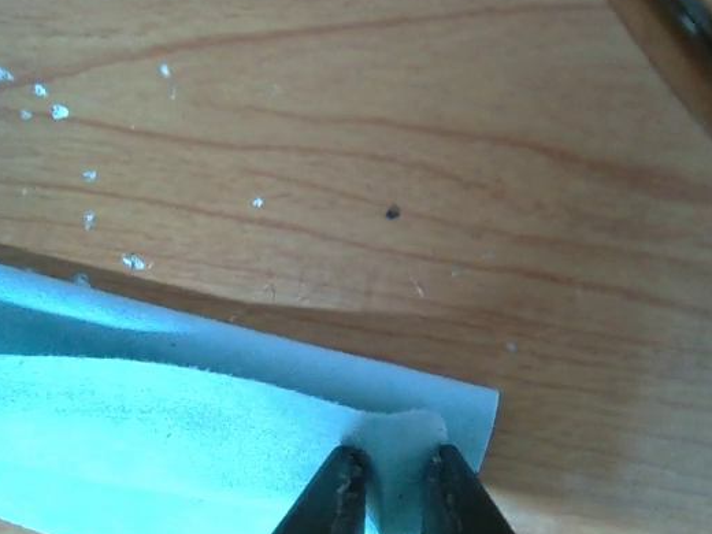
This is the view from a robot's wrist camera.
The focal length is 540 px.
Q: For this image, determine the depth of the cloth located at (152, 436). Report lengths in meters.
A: About 0.111 meters
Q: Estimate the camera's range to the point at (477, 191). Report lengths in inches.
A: About 3.5 inches
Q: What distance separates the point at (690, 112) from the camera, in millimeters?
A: About 79 millimeters
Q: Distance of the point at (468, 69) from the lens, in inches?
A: About 3.4 inches
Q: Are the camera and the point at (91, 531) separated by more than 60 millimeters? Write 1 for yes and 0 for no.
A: 1
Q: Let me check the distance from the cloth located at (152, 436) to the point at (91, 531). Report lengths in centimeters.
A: About 3.5 centimeters
